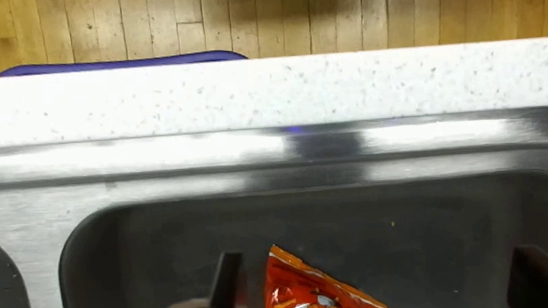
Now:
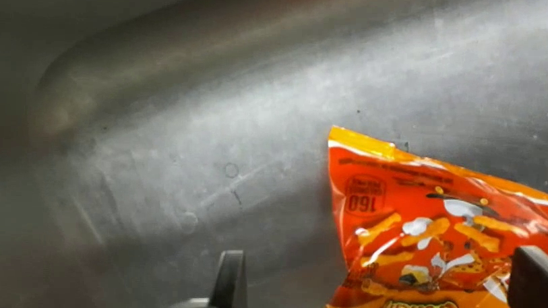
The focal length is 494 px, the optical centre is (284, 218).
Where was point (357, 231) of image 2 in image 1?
[274, 304]
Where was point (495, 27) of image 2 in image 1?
[360, 215]
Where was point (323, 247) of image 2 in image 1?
[255, 302]
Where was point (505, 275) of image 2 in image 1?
out of view
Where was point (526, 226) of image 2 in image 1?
out of view
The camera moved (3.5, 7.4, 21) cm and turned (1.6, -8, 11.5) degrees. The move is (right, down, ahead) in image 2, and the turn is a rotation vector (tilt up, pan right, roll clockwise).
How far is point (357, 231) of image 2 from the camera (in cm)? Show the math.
Same point in image 1: (274, 304)
Lens distortion: small
Corrected for the turn = (274, 304) rotated by (-1.6, 8, -11.5) degrees = (362, 312)
Disparity in y = 312 - 231 = 81 px
Pixels from centre = 312 - 218 = 94 px
Depth = (focal length · move down - pixels from centre · move ahead) / disparity = (494 · 7.4 - 94 · 21) / 81 = (3655.6 - 1974) / 81 = 1681.6 / 81 = 20.8 cm
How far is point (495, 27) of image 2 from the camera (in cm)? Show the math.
Same point in image 1: (360, 215)
Lens distortion: small
Corrected for the turn = (360, 215) rotated by (-1.6, 8, -11.5) degrees = (431, 206)
Disparity in y = 206 - 27 = 179 px
Pixels from centre = 206 - 218 = -12 px
Depth = (focal length · move down - pixels from centre · move ahead) / disparity = (494 · 7.4 - (-12) · 21) / 179 = (3655.6 - (-252)) / 179 = 3907.6 / 179 = 21.8 cm
